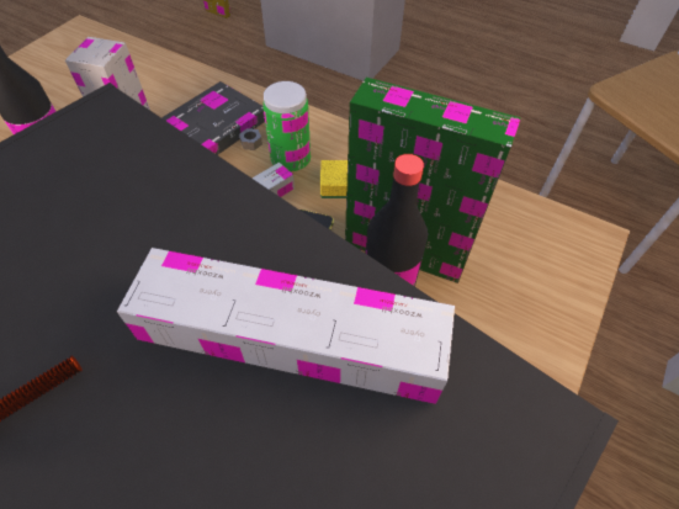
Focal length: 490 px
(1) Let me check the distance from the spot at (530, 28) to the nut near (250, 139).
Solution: about 212.0 centimeters
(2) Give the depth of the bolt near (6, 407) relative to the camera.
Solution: about 27.8 centimeters
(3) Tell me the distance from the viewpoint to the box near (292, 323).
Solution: about 28.2 centimeters
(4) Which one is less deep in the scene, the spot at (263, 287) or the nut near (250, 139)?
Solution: the spot at (263, 287)
